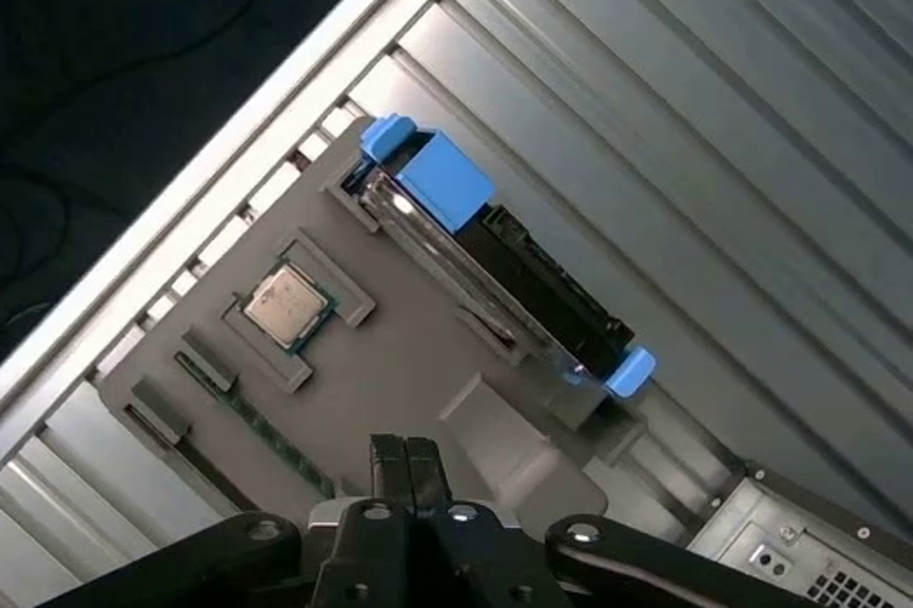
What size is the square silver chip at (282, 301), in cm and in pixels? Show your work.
True size ~ 3.6 cm
Edge pixels: (260, 282), (312, 328)
Apparent size = sqrt((312 - 260)**2 + (328 - 282)**2) = 69 px
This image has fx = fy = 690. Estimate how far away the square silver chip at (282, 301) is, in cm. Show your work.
Distance from the camera = focal length * true size / apparent size = 690 * 3.6 / 69 = 36.0 cm
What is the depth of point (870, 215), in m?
0.384
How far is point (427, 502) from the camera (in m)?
0.123
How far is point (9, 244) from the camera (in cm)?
117.4
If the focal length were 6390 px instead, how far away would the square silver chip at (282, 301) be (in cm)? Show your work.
Distance from the camera = focal length * true size / apparent size = 6390 * 3.6 / 69 = 333.4 cm
